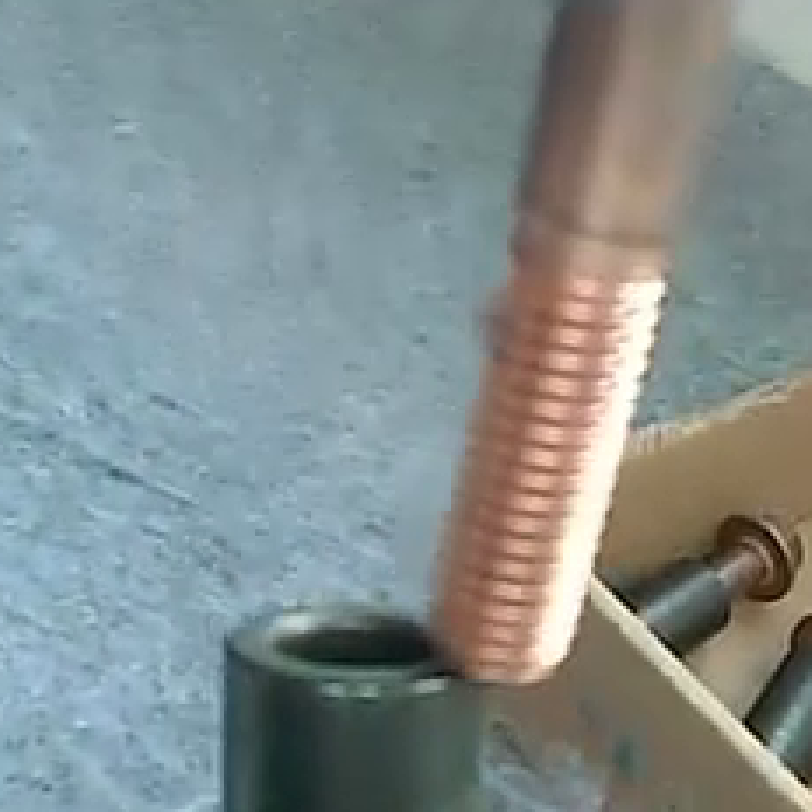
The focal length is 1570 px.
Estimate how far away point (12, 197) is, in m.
0.421
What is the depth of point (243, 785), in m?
0.110
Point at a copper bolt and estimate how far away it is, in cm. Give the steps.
Position in the image: (631, 61)
Edges: (497, 307), (653, 346)
Apparent span = √((653 − 497)² + (346 − 307)²) = 161 px
Physical span ≈ 1.0 cm
Distance = focal length × physical span ÷ apparent span = 1570 × 1.0 ÷ 161 = 9.8 cm
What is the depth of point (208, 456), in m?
0.364
